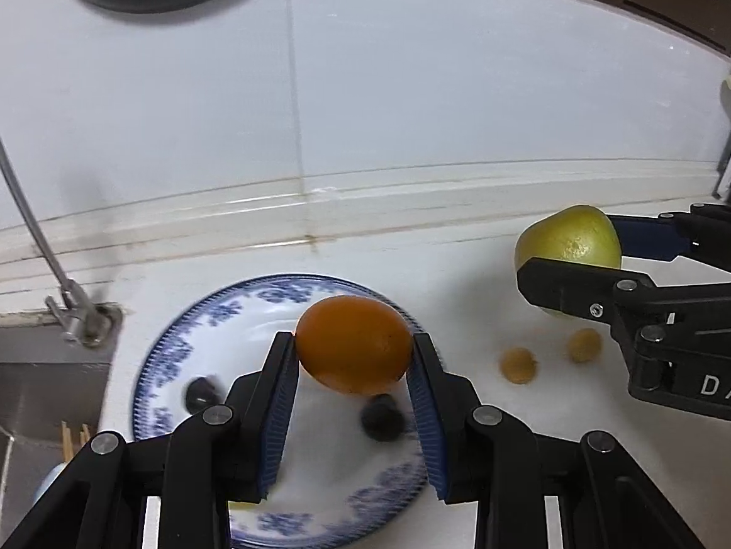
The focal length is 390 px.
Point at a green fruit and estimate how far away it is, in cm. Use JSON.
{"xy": [577, 233], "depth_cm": 13.7}
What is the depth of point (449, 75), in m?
0.31
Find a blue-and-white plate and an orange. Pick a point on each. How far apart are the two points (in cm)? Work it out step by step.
Blue-and-white plate: at (343, 483), depth ≈ 19.8 cm
Orange: at (354, 344), depth ≈ 10.2 cm
Difference across the image ≈ 11.4 cm
Depth difference = 19.8 - 10.2 = 9.6 cm
Straight-line distance = √(difference across the image² + depth difference²) = √(11.4² + 9.6²) = 14.9 cm
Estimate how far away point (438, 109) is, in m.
0.33
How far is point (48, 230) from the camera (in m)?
0.32
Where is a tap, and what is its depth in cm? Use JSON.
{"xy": [85, 324], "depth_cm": 28.2}
